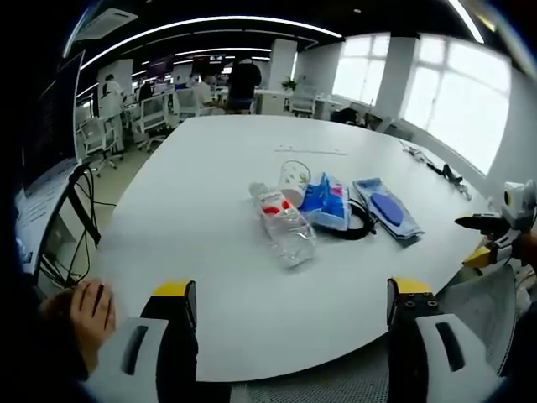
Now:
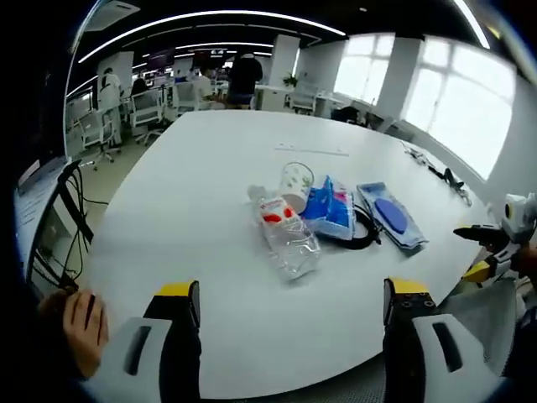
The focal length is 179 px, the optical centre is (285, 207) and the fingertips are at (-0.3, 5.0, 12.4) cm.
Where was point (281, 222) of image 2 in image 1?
[279, 213]
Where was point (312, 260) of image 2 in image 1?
[310, 249]
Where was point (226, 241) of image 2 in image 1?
[228, 234]
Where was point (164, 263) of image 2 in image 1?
[168, 258]
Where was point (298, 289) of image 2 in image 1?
[296, 275]
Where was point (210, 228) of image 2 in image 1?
[213, 223]
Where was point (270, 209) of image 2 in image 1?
[269, 202]
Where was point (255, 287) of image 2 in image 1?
[256, 274]
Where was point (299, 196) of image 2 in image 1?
[296, 190]
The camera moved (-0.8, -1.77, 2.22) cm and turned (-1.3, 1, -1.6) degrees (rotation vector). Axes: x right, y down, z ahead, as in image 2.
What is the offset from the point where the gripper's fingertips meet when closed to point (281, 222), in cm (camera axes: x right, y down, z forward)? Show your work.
Match in image 1: (279, 213)
Lens distortion: small
With the camera's turn undone = (279, 213) rotated by (1.3, -1, 1.6) degrees = (276, 209)
Shift in y = 209 - 222 = -13 px
Pixels from centre = 209 - 207 = 2 px
Depth = (focal length · move down - pixels from centre · move ahead) / shift = (179 · (-1.77) - 2 · 2.22) / (-13) = (-316.83 - 4.44) / (-13) = -321.27 / (-13) = 24.7 cm
Right of the camera ≈ -0.7 cm
Down from the camera ≈ 2.2 cm
Offset = (right, down, depth) - fingertips = (-0.7, 2.2, 24.7) - (-0.3, 5.0, 12.4) = (-0.4, -2.8, 12.3) cm
Between the fingers? no
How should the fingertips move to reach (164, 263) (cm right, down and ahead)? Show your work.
Match in image 1: (168, 258)
Lens distortion: too large to triangulate
Estimated depth ≈ 20.8 cm
Right of the camera ≈ -18.0 cm
Down from the camera ≈ 8.2 cm
Offset = (right, down, depth) - fingertips = (-18.0, 8.2, 20.8) - (-0.3, 5.0, 12.4) = (-17.7, 3.2, 8.4) cm
Between the fingers? no
